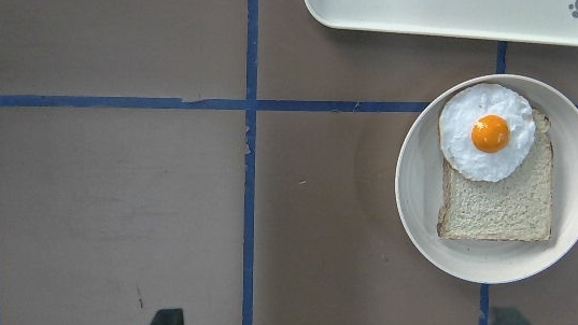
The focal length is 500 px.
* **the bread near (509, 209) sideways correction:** 19.2 centimetres to the right.
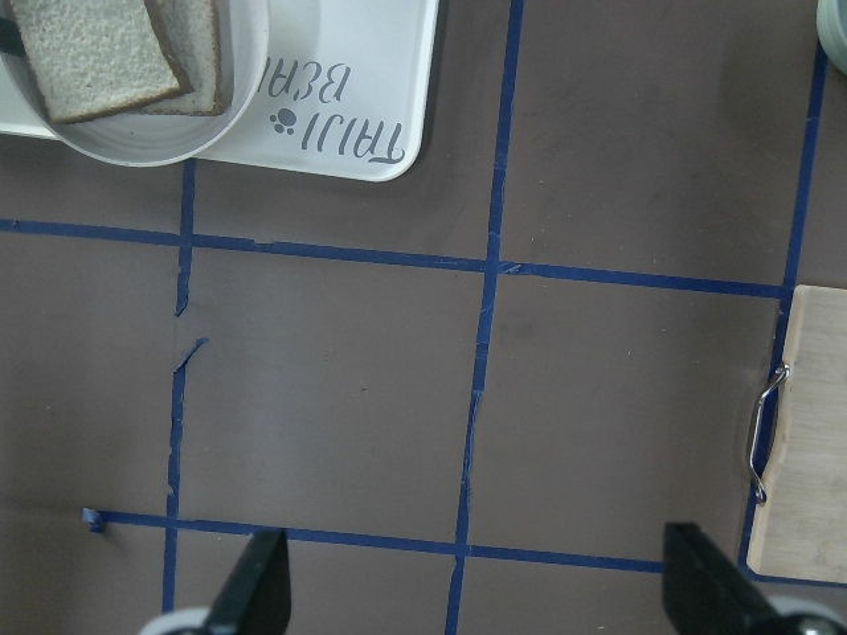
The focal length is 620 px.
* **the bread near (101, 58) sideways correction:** 24.4 centimetres to the left.
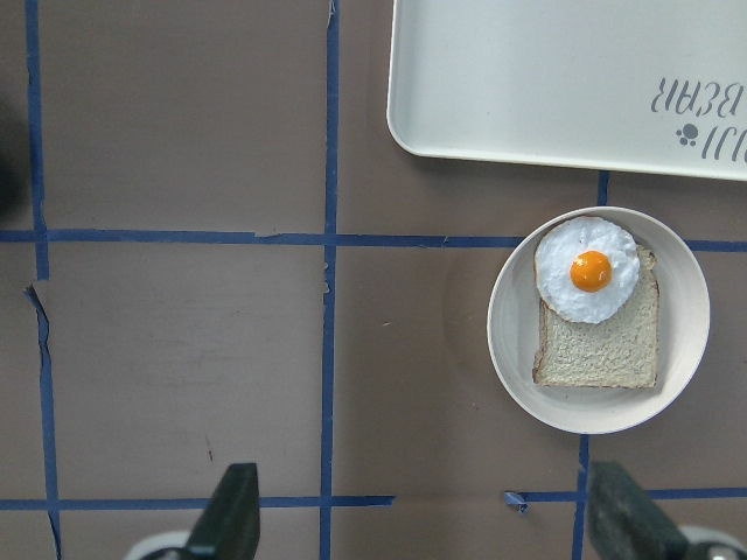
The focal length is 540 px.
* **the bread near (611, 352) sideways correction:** 19.1 centimetres to the right.
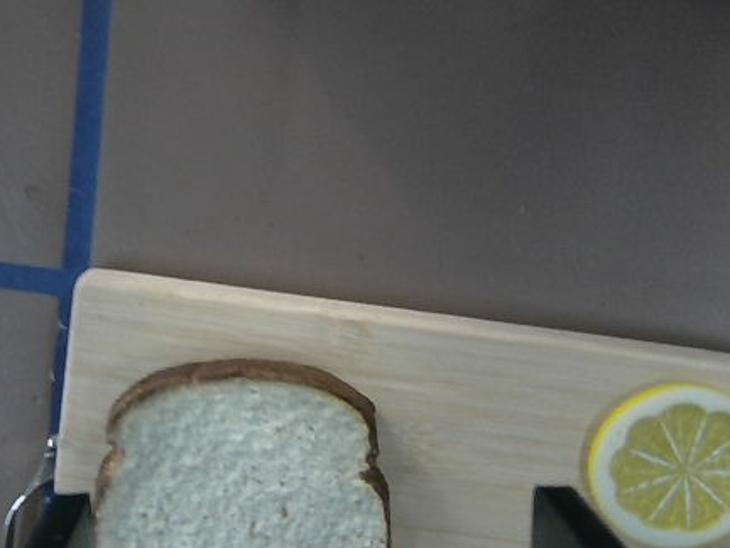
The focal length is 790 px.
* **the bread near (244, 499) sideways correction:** 1.4 centimetres to the left.
